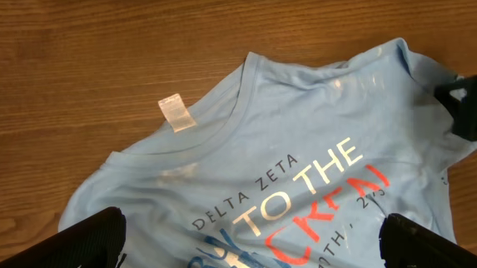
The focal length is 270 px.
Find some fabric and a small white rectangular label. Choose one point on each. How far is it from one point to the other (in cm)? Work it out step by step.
Fabric: pixel (256, 194), depth ≈ 31.9 cm
Small white rectangular label: pixel (171, 105), depth ≈ 32.5 cm
Difference in the image plane ≈ 14.7 cm
Depth difference = 32.5 − 31.9 = 0.6 cm
Straight-line distance = √(difference in the image plane² + depth difference²) = √(14.7² + 0.6²) = 14.7 cm
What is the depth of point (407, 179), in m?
0.35
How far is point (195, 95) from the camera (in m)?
0.33
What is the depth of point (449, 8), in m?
0.43
